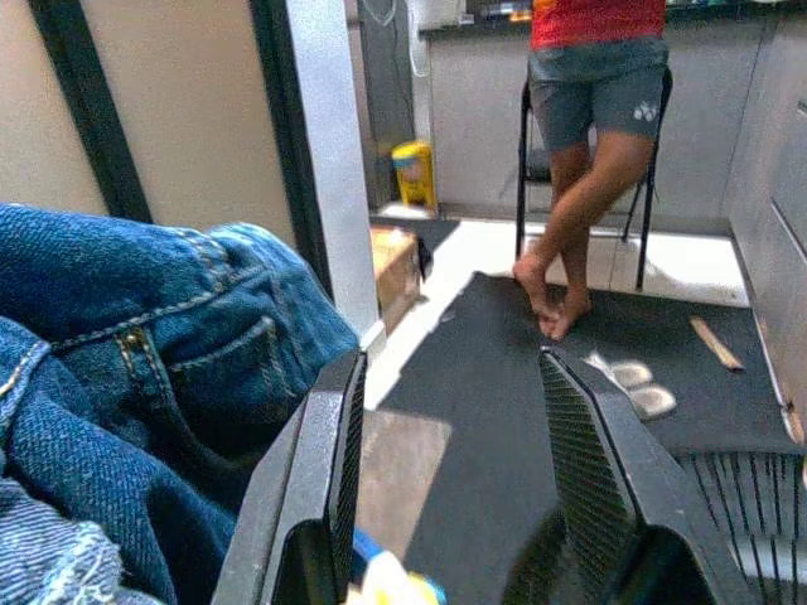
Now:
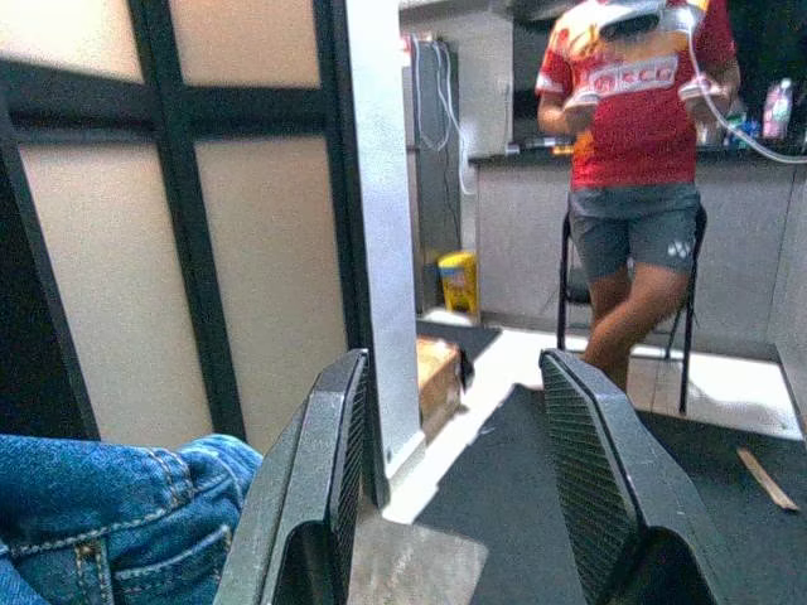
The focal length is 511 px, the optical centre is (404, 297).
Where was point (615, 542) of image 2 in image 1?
on the gripper
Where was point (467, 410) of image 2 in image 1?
[427, 300]
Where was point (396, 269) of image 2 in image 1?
[342, 143]
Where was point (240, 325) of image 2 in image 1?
[165, 206]
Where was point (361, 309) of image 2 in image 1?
[305, 187]
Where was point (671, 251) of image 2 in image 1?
[637, 115]
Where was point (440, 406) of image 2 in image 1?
[399, 295]
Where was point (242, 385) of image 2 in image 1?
hidden
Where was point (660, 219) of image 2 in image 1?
[625, 80]
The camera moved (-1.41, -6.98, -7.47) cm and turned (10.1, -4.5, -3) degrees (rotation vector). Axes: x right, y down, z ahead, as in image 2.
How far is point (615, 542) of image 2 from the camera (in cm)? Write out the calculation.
In image 1: it moves with the camera, so can't triangulate
Estimated depth: about 7.3 cm
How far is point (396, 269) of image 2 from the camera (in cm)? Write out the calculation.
In image 1: (342, 143)
Lens distortion: small
With the camera's turn undone = (342, 143) rotated by (-10.1, 4.5, 3) degrees = (389, 236)
Disparity in y = 236 - 269 = -33 px
Pixels from centre = 236 - 297 = -61 px
Depth = (focal length * move down - pixels from centre * move ahead) / disparity = (511 * (-6.98) - (-61) * (-7.47)) / (-33) = (-3566.78 - 455.67) / (-33) = -4022.45 / (-33) = 121.9 cm
